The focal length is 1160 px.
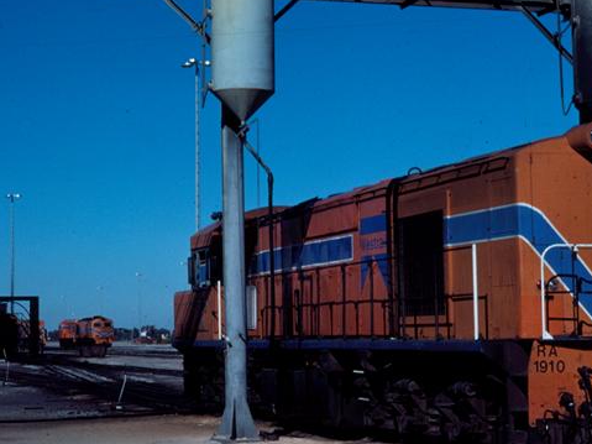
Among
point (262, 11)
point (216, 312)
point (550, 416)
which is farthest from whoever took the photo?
point (216, 312)

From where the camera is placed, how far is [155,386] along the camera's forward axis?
41232 mm

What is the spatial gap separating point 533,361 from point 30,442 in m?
10.2

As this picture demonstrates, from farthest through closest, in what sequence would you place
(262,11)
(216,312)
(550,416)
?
1. (216,312)
2. (262,11)
3. (550,416)

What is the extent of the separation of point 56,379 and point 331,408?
95.0ft

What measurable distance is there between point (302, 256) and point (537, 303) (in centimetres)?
793

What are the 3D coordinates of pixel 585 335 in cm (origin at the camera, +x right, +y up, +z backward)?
(398, -157, -1581)

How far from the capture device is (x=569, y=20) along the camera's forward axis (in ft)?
75.1

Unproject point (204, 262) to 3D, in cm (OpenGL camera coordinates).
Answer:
(-210, -94, -2687)

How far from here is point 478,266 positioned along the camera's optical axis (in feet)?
55.9

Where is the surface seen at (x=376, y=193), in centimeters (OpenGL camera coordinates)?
(139, 49, -2004)

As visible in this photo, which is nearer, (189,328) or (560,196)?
(560,196)

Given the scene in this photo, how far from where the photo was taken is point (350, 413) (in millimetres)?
20367

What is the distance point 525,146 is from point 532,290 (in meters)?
2.07

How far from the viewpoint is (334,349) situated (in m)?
20.4

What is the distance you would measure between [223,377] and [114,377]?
74.8 feet

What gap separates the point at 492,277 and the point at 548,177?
5.44 feet

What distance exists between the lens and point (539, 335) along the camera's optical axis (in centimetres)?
1555

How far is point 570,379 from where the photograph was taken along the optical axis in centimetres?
1528

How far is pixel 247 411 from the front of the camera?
68.4 feet

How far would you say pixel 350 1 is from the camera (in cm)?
2267

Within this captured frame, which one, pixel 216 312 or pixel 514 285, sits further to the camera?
pixel 216 312
